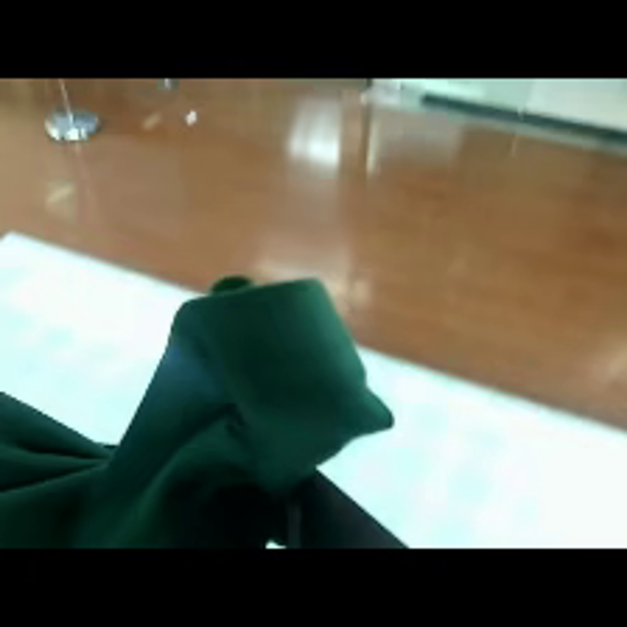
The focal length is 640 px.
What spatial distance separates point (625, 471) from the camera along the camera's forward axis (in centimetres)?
76.3

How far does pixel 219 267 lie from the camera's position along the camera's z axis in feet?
3.432

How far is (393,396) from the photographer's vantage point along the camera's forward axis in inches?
33.38

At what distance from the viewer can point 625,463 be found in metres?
0.769

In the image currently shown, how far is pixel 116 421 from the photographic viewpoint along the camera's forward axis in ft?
2.699

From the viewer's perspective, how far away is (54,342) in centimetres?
91.6

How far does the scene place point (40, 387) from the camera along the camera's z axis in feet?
2.828

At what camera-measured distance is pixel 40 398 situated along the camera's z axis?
84.9 cm

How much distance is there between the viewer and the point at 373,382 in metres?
0.870
